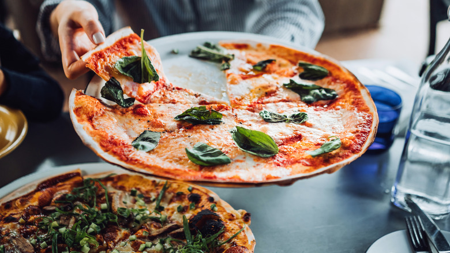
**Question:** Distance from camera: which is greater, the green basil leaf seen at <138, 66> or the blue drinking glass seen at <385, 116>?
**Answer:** The blue drinking glass.

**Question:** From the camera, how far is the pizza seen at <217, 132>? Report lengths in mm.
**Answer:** Roughly 471 mm.

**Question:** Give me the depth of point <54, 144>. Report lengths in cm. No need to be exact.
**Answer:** Roughly 64 cm.

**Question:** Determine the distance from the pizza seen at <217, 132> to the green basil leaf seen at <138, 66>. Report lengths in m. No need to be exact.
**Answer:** Roughly 0.11 m.

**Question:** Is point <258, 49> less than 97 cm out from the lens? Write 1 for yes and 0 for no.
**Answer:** 1

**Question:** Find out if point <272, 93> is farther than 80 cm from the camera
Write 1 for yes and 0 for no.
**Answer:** 0

